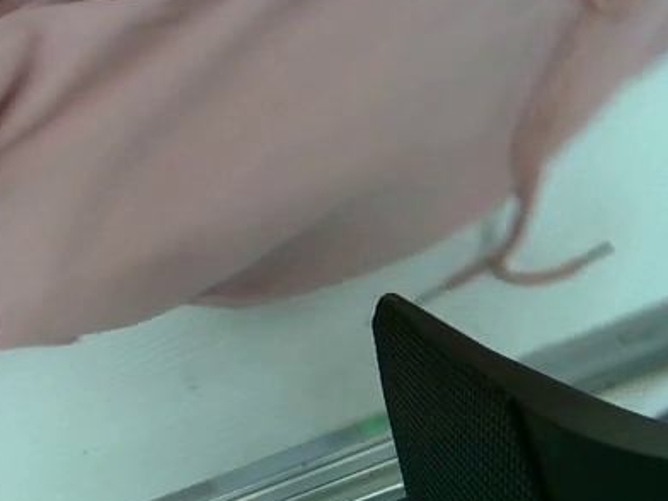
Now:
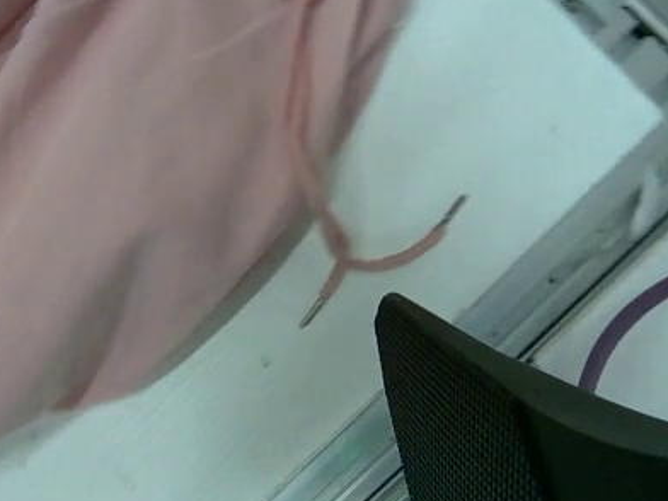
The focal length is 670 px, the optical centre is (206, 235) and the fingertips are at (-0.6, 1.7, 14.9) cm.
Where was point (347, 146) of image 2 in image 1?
[544, 159]
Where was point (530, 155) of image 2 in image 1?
out of view
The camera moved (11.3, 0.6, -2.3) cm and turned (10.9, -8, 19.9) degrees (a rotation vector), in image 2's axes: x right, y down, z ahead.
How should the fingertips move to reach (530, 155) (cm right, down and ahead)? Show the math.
Same point in image 1: out of view, so can't triangulate
Depth ≈ 31.4 cm
Right of the camera = (x - centre x) × depth / focal length = (530 - 206) × 31.4 / 670 = 15.2 cm
Down from the camera = (y - centre y) × depth / focal length = (155 - 235) × 31.4 / 670 = -3.7 cm
Offset = (right, down, depth) - fingertips = (15.2, -3.7, 31.4) - (-0.6, 1.7, 14.9) = (15.8, -5.4, 16.5) cm
If I closed now, would that point be between the fingertips? no
